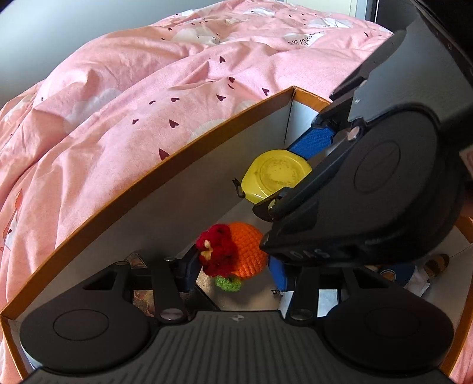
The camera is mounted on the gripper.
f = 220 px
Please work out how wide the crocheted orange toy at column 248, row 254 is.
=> I'd say 0.044 metres.
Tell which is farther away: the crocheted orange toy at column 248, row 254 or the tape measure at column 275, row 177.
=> The tape measure is more distant.
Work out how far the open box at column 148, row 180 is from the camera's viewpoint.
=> 0.118 metres, roughly.
